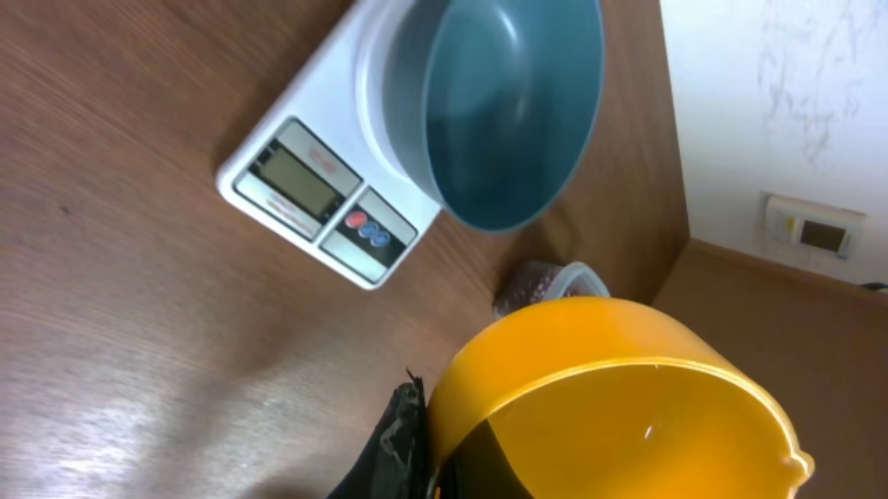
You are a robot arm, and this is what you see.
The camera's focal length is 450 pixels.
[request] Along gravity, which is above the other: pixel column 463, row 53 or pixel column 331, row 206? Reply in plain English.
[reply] Pixel column 463, row 53 is higher.
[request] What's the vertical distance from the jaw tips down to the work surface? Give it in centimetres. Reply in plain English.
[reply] The drop is 22.6 cm.
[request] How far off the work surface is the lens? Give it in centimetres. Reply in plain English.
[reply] The camera is at 27.6 cm.
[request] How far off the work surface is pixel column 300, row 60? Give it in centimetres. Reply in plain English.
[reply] It's 0.0 cm up.
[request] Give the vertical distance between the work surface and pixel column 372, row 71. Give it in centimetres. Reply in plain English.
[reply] Its height is 4.1 cm.
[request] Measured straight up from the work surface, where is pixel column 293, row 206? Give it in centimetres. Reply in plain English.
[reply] It's 1.7 cm up.
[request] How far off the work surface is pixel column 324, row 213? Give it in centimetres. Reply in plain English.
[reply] Its height is 1.8 cm.
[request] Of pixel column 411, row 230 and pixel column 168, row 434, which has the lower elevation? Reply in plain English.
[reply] Pixel column 168, row 434 is lower.
